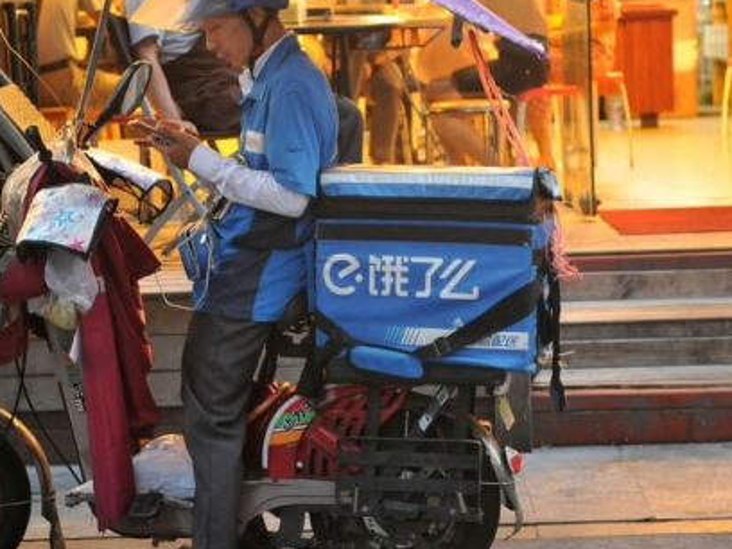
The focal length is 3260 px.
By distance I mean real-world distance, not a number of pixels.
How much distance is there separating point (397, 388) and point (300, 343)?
1.27 ft

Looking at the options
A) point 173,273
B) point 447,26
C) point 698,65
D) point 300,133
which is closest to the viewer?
point 300,133

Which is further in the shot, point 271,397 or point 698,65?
point 698,65

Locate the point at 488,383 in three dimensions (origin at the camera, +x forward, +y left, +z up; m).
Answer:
(9.42, -0.35, -0.31)

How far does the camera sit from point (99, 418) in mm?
9678

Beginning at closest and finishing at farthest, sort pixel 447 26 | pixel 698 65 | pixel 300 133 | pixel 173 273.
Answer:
1. pixel 300 133
2. pixel 173 273
3. pixel 447 26
4. pixel 698 65

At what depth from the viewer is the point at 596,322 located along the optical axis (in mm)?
14043

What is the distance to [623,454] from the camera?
42.5 ft

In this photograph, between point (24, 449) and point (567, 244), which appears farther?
point (567, 244)

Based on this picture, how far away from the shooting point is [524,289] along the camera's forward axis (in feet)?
30.2

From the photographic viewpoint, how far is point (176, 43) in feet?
48.4

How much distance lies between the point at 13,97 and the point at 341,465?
5008 mm

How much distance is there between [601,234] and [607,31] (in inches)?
245

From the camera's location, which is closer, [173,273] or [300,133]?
[300,133]

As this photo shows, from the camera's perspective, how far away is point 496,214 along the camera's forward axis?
9189 millimetres

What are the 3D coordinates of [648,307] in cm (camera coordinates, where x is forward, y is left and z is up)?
(1443, -125, -15)

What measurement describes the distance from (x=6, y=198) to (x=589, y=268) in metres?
5.54

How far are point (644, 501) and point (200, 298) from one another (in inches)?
109

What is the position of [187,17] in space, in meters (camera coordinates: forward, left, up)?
(9.27, 0.51, 0.73)

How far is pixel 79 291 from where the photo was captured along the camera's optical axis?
371 inches

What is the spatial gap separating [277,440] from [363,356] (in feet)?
1.78

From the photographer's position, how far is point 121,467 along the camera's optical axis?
976 centimetres

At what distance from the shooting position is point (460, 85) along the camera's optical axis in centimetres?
1900
